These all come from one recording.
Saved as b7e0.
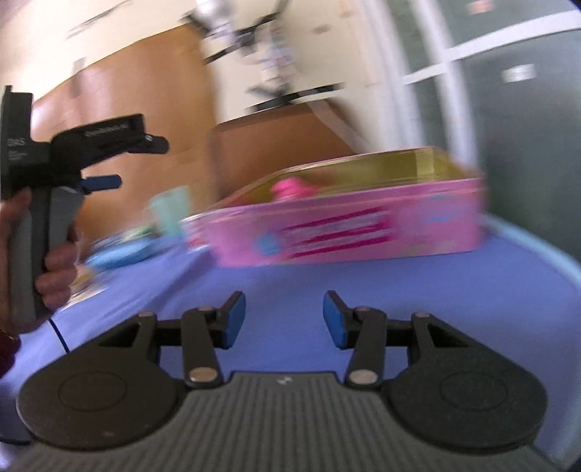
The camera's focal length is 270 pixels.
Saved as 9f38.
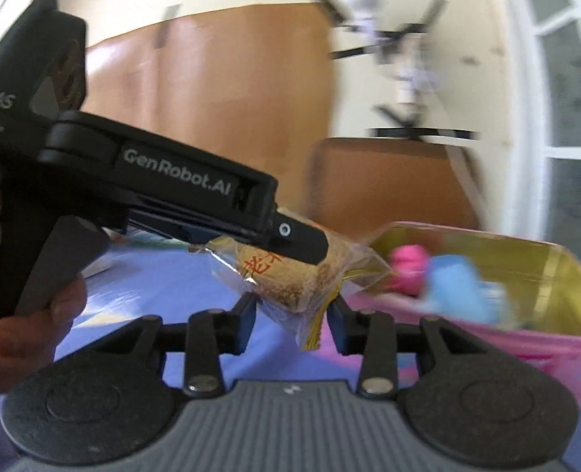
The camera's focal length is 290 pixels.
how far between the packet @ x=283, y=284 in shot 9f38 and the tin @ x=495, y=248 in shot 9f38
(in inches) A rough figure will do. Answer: Roughly 16 inches.
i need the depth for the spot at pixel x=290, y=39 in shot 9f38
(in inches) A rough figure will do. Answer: Roughly 20 inches.
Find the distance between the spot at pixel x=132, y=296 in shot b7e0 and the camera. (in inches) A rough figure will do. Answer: Roughly 11 inches.
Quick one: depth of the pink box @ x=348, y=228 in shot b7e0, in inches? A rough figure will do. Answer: Roughly 9 inches.
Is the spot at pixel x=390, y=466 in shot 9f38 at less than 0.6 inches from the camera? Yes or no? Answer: No.
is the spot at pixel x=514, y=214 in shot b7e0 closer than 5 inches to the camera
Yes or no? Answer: No.
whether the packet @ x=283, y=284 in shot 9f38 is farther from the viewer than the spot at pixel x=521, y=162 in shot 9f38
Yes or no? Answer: No.
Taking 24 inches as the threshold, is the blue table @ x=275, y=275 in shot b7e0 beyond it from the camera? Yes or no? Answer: No.
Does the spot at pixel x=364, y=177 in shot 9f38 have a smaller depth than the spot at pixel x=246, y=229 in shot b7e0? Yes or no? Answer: No.
